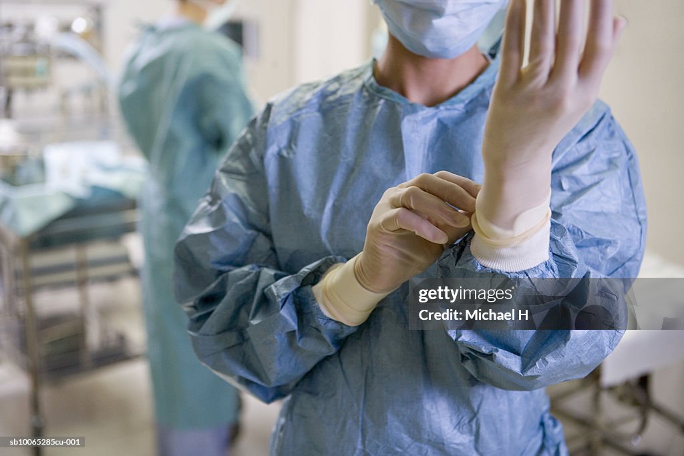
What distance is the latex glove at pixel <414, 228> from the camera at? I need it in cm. 122.2cm
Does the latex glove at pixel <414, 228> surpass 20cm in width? no
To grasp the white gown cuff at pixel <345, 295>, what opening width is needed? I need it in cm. 6.3cm
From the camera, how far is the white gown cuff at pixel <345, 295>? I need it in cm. 134.2cm
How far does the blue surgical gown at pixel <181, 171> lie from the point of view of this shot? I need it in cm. 252.7cm
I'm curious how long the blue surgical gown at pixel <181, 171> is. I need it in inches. 39.9in
